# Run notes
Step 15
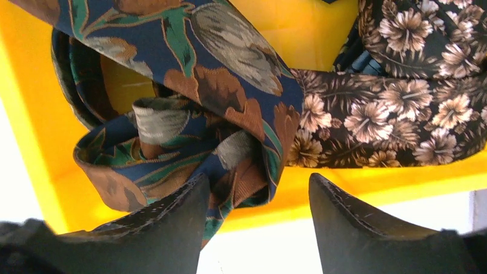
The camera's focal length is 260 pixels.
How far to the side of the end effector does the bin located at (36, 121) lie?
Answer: 118 millimeters to the left
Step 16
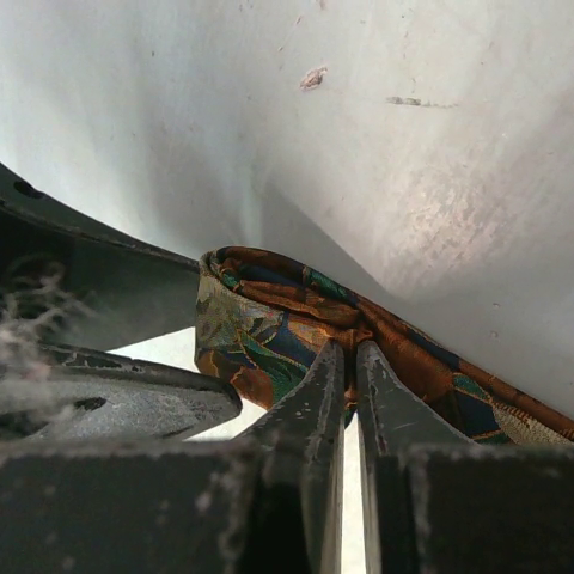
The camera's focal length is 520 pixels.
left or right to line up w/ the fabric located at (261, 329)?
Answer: left
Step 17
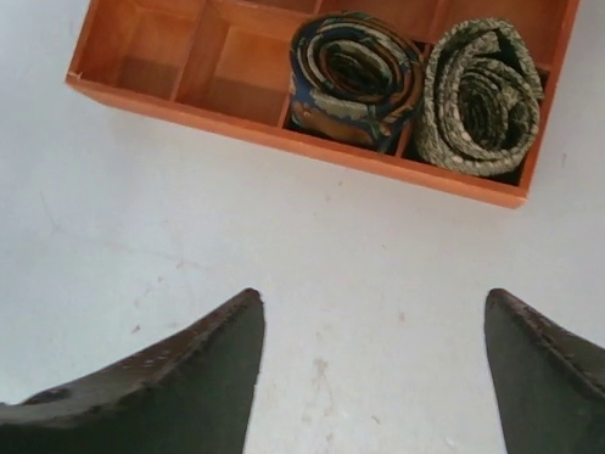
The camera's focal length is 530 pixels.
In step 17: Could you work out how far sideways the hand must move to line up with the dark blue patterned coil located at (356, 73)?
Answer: 11 millimeters to the left
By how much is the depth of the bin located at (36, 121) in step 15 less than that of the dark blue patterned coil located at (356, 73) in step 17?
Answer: 212 millimeters
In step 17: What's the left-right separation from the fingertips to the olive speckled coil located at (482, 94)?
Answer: 72 millimeters to the right
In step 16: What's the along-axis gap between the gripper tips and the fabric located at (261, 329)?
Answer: 7 millimeters
